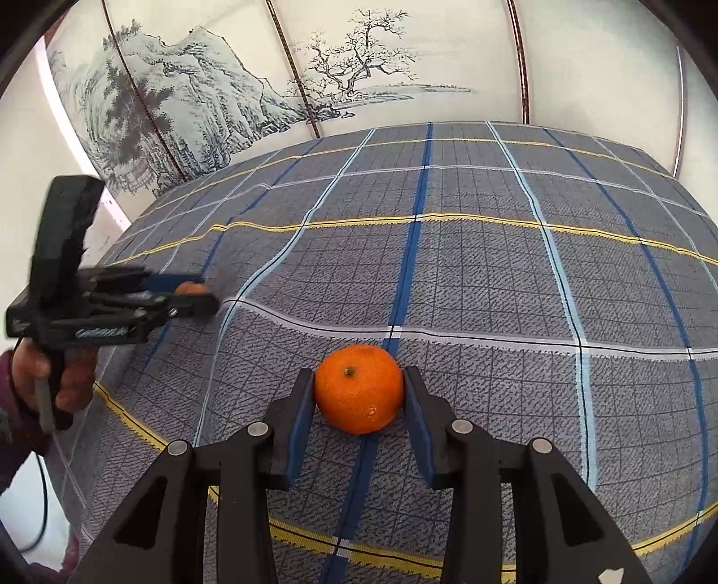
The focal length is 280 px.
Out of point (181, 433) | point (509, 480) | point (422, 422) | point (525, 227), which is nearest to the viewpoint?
point (509, 480)

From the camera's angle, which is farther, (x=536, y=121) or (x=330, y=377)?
(x=536, y=121)

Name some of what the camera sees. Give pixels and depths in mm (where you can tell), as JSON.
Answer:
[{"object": "orange mandarin", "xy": [358, 387], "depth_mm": 99}, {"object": "grey-blue checked tablecloth", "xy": [494, 270], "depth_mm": 157}, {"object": "brown fruit", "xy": [191, 288]}]

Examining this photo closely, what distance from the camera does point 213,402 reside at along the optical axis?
141 millimetres

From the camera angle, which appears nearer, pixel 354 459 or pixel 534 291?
pixel 354 459

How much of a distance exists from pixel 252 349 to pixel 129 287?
140mm

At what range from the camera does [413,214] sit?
216 mm

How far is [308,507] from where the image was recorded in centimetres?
9.6

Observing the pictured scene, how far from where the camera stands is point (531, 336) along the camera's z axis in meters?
0.122

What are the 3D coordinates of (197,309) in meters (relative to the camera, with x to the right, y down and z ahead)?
(-0.117, 0.003, 0.178)

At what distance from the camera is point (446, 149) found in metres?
0.300

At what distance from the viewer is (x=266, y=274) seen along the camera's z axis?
20.6 centimetres

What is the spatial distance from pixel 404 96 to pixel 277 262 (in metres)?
0.506

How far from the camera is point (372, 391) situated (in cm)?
9.9

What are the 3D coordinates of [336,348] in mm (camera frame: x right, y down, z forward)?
(-11, 23, 150)

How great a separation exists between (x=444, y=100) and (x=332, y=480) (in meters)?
0.637

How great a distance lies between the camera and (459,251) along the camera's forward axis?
0.175 meters

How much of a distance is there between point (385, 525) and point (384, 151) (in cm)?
39.0
